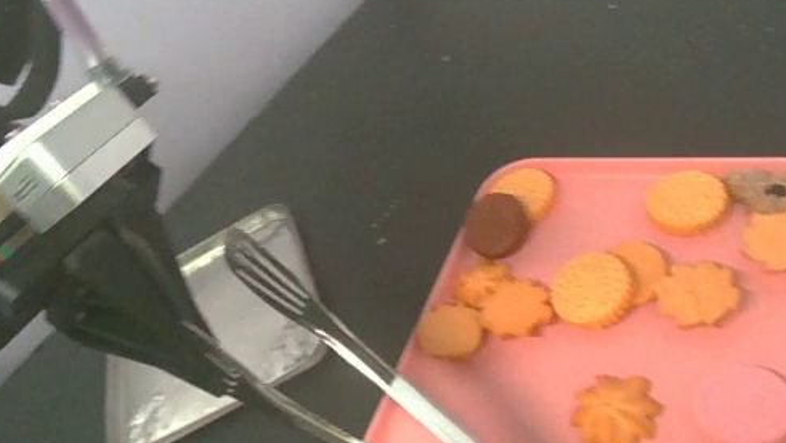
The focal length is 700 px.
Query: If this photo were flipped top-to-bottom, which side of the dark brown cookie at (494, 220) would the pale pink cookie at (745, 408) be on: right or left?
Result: Right.
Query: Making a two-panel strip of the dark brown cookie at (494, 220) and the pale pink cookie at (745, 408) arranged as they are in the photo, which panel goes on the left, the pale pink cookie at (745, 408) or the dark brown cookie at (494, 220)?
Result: The dark brown cookie.
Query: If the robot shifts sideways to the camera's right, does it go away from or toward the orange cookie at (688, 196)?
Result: Toward.
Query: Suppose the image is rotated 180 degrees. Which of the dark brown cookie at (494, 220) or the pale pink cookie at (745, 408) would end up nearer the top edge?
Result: The pale pink cookie.
